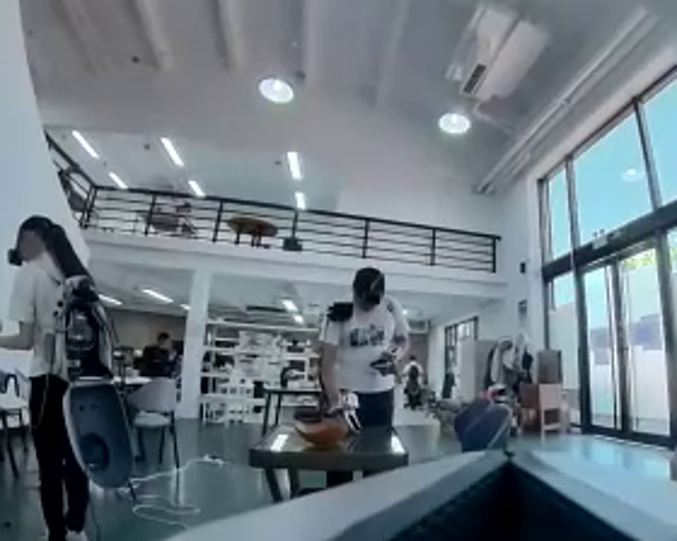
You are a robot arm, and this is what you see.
[request] In three-dimensional space, how far apart are pixel (596, 247) and pixel (366, 37)?
[reply] Best guess: 4.87 m.
[request] In three-dimensional space, how far apart are pixel (448, 288) and pixel (327, 136)?
[reply] Best guess: 3.65 m.
[request] In three-dimensional space, how far apart are pixel (588, 95) and pixel (431, 42)?
[reply] Best guess: 2.61 m.
[request] Is pixel (588, 95) more remote from the camera than pixel (566, 257)? Write 1 for yes and 0 for no.
[reply] 0
[request] Depth of pixel (431, 42) from the viewer?
[reply] Roughly 5.11 m from the viewpoint.
[request] What depth does the camera see pixel (327, 136) at?
[reply] It's roughly 7.00 m from the lens.
